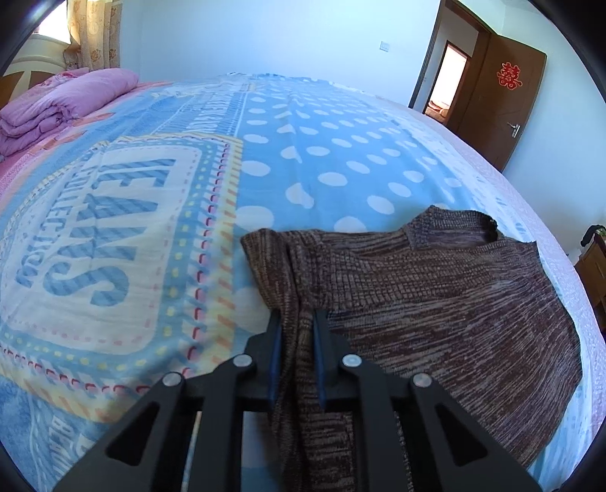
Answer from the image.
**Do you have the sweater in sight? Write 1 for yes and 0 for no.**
1

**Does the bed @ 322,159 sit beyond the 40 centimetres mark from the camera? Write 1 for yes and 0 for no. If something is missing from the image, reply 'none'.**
0

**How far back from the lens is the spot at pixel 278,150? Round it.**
Depth: 25 centimetres.

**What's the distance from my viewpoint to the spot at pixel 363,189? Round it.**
Somewhere near 23 centimetres.

